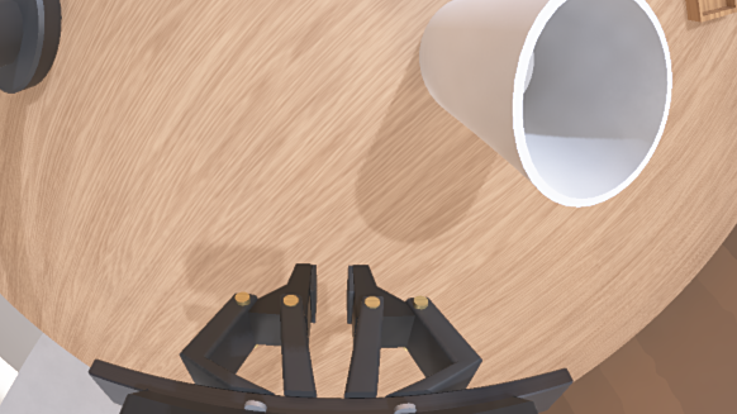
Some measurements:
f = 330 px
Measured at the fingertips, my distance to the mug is 0.15 m.
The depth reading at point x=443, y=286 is 0.24 m.
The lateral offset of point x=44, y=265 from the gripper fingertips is 0.30 m to the left.
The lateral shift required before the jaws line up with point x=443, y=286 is 0.08 m to the right.
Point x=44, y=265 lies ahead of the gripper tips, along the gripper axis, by 0.09 m.
